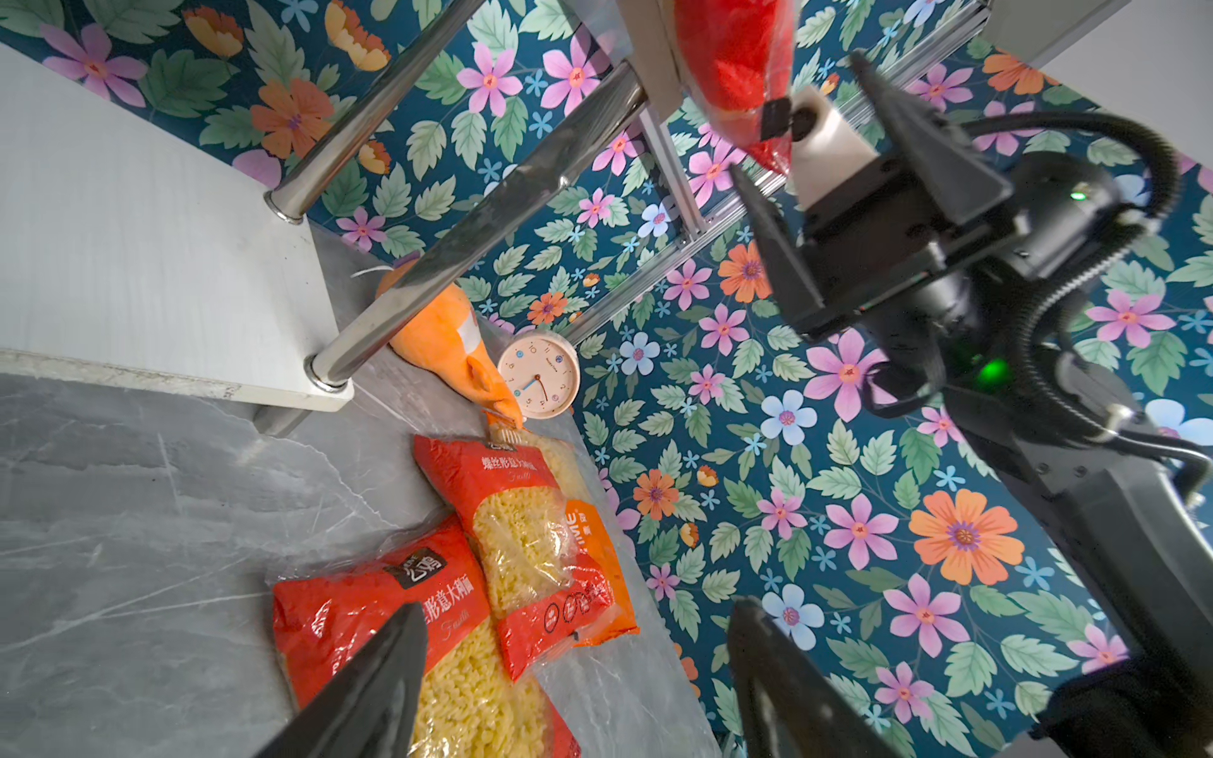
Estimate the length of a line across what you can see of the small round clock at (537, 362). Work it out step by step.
Physical span ≈ 12.8 cm
Edges: (522, 333), (564, 411)
Span in pixels = sqrt((564 - 522)^2 + (411 - 333)^2) = 89 px
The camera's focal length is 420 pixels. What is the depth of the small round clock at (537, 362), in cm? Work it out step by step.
Distance from the camera = focal length * physical span / span in pixels = 420 * 12.8 / 89 = 60.4 cm
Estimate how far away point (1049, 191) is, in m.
0.235
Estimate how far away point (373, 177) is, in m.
0.521
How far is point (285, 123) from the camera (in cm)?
43.8
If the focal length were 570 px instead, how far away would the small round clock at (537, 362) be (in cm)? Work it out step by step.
Distance from the camera = focal length * physical span / span in pixels = 570 * 12.8 / 89 = 82.0 cm
